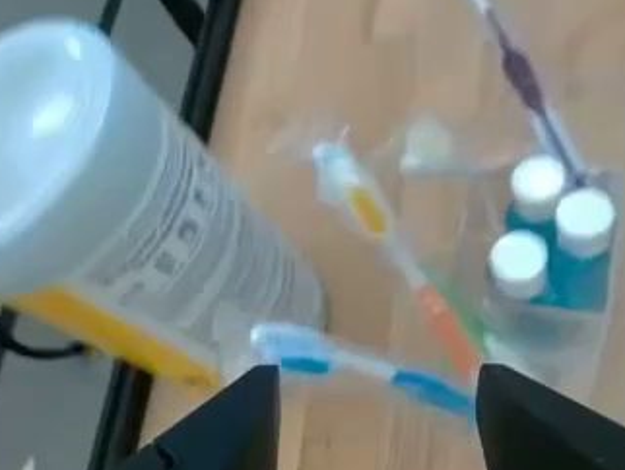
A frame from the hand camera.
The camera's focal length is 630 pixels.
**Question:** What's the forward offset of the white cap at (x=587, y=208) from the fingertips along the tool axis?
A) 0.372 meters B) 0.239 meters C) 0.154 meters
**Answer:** C

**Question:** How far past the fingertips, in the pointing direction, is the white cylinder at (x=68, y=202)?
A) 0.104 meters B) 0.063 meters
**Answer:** A

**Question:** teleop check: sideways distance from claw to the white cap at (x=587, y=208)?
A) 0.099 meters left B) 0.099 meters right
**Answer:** B

